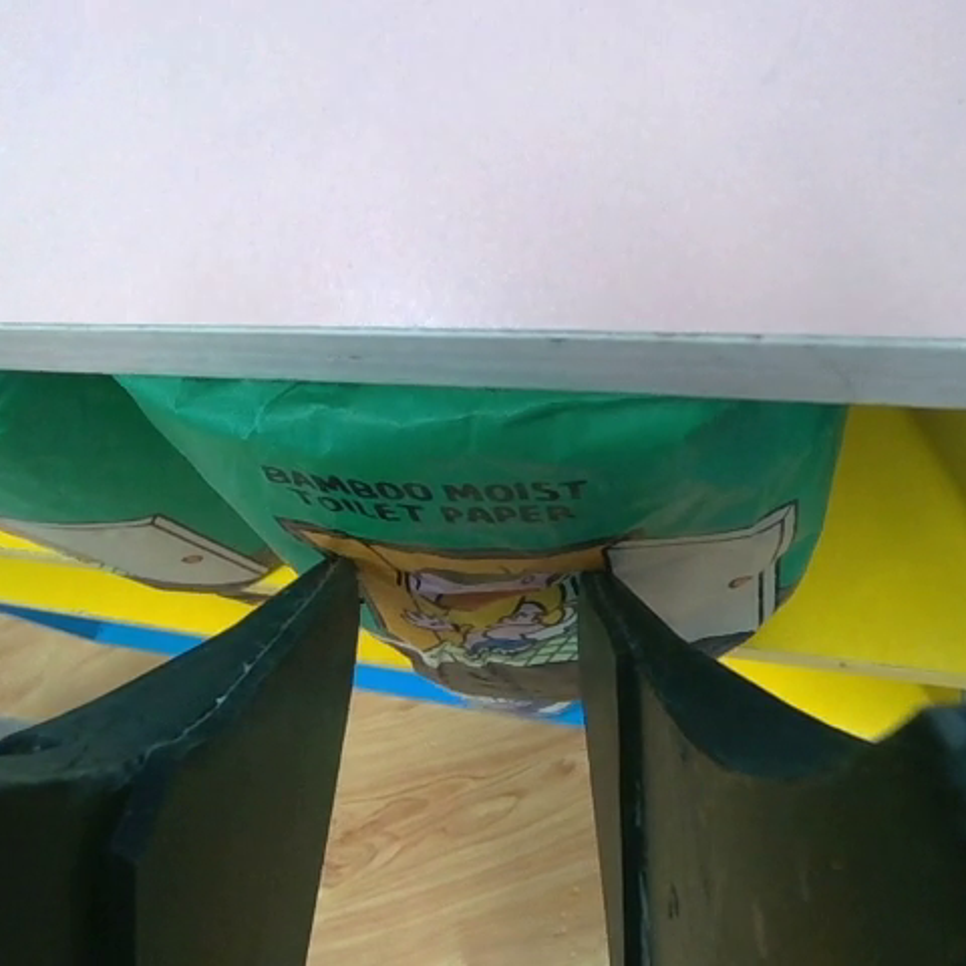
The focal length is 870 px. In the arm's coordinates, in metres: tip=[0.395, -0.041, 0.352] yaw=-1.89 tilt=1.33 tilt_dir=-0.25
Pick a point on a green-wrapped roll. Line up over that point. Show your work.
Green-wrapped roll: pixel (520, 484)
Spot straight below the gripper: (464, 582)
Offset right in the image ≈ 0.023 m
Offset up in the image ≈ -0.005 m (measured parallel to the ground, though from here the point appears above the landing spot)
Image right, in the arm's axes = (cos(yaw), sin(yaw)) = (cos(-1.89), sin(-1.89)) = (-0.314, -0.949)
Image up, in the arm's axes = (-sin(yaw), cos(yaw)) = (0.949, -0.314)
Move = offset right * image right + offset up * image up = 0.023 * (-0.314, -0.949) + (-0.005) * (0.949, -0.314) = (-0.012, -0.020) m
Target = tip + move = (0.395, -0.041) + (-0.012, -0.020) = (0.383, -0.061) m
Length of the move = sqrt((-0.012)^2 + (-0.020)^2) = 0.023 m
Lined up to begin with (within 0.02 m)? 0.023 >= 0.02, so no
